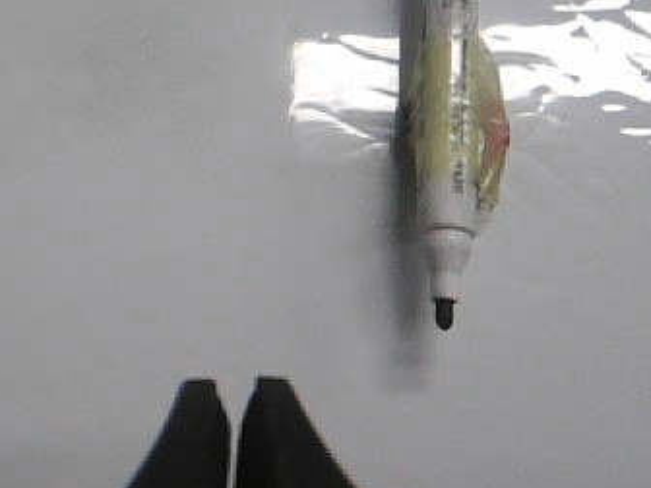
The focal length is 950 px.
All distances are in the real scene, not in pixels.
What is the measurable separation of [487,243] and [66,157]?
12.5cm

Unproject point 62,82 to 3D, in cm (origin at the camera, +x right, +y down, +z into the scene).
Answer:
(-8.0, -4.9, 28.3)

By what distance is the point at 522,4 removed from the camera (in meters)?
0.304

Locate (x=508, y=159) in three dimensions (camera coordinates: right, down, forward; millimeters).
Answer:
(54, -25, 288)

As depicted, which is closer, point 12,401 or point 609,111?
point 12,401

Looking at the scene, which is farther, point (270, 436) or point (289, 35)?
point (289, 35)

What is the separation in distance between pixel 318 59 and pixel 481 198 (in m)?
0.067

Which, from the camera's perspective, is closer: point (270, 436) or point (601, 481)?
point (270, 436)

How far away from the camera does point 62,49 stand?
0.286m

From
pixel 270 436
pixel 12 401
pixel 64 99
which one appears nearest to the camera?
pixel 270 436

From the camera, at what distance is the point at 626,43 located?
0.996 ft

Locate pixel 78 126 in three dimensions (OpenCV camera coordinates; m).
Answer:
(-0.074, -0.035, 0.280)

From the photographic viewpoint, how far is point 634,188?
290mm

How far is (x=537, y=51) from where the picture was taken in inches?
11.79

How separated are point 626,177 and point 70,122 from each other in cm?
16.5

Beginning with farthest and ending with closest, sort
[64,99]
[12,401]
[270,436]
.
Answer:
1. [64,99]
2. [12,401]
3. [270,436]

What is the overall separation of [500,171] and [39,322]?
13.7cm

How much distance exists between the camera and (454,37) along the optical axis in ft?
0.877

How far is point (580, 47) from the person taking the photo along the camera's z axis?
0.302 metres

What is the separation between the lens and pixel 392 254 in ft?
0.911

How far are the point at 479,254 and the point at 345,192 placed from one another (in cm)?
4.2

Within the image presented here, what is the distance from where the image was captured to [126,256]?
0.271m

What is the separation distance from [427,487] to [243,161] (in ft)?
0.339
